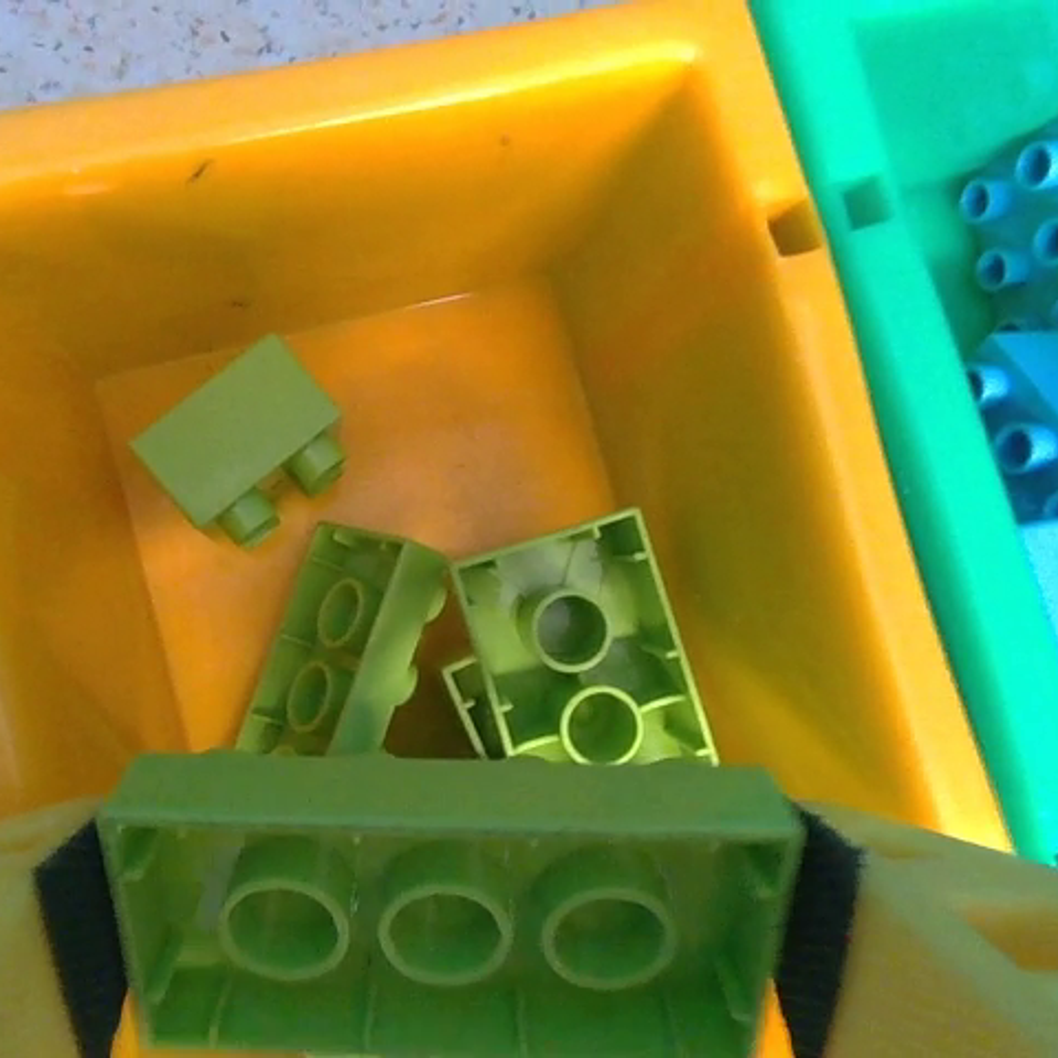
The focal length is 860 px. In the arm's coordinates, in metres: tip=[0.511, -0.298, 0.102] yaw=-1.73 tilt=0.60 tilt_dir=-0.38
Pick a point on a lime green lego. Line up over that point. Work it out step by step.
Lime green lego: pixel (446, 871)
Where the gripper would land: (450, 843)
Offset right in the image ≈ -0.002 m
Offset up in the image ≈ 0.002 m
Image right, in the arm's axes = (cos(yaw), sin(yaw)) = (cos(-1.73), sin(-1.73)) = (-0.159, -0.987)
Image up, in the arm's axes = (-sin(yaw), cos(yaw)) = (0.987, -0.159)
Move = offset right × image right + offset up × image up = -0.002 × (-0.159, -0.987) + 0.002 × (0.987, -0.159) = (0.002, 0.002) m
Goal = tip + move = (0.511, -0.298) + (0.002, 0.002) = (0.513, -0.296) m
Length of the move = √(0.002² + 0.002²) = 0.003 m
Lined up before moving (within 0.02 m)? 0.003 < 0.02, so yes
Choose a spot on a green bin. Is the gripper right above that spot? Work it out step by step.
Green bin: pixel (838, 131)
Where the gripper would land: (450, 843)
Offset right in the image ≈ 0.053 m
Offset up in the image ≈ 0.088 m
Image right, in the arm's axes = (cos(yaw), sin(yaw)) = (cos(-1.73), sin(-1.73)) = (-0.159, -0.987)
Image up, in the arm's axes = (-sin(yaw), cos(yaw)) = (0.987, -0.159)
Move = offset right × image right + offset up × image up = 0.053 × (-0.159, -0.987) + 0.088 × (0.987, -0.159) = (0.078, -0.066) m
Goal = tip + move = (0.511, -0.298) + (0.078, -0.066) = (0.589, -0.364) m
Length of the move = √(0.078² + (-0.066)²) = 0.102 m
Lined up (within 0.02 m)? 0.102 ≥ 0.02, so no
